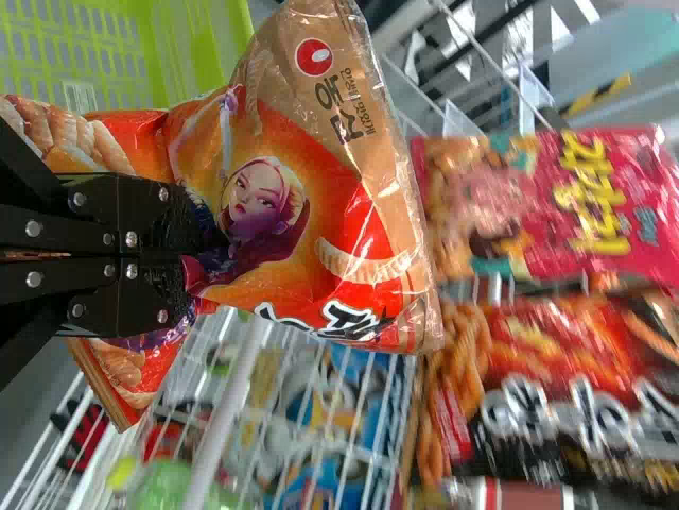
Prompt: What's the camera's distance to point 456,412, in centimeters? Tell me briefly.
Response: Point 456,412 lies at roughly 31.1 cm from the camera.

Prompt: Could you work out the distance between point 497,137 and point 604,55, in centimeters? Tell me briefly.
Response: Point 497,137 and point 604,55 sit about 195.3 cm from each other.

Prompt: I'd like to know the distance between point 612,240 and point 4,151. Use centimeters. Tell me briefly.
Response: Measured in 3D, the distance from point 612,240 to point 4,151 is 36.9 cm.

